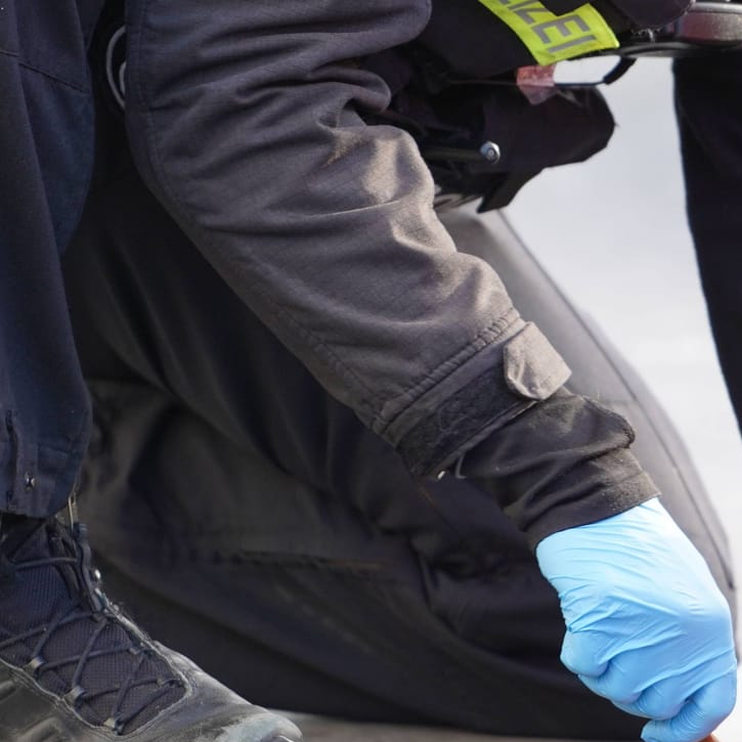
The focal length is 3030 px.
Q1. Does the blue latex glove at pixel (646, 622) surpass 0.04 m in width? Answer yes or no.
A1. Yes.

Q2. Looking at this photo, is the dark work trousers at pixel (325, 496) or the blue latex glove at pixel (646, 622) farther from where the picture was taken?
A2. The dark work trousers.

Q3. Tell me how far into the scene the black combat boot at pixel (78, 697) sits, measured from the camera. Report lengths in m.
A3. 1.56 m.

